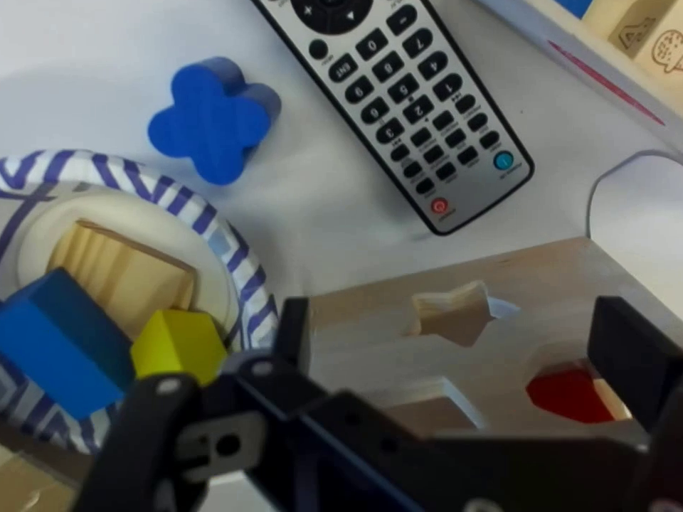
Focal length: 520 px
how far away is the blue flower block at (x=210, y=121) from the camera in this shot 178 mm
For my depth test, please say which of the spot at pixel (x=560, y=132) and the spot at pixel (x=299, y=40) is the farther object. the spot at pixel (x=560, y=132)
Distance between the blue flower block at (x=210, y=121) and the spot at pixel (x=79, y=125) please 76 mm
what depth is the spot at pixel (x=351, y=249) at 241 mm
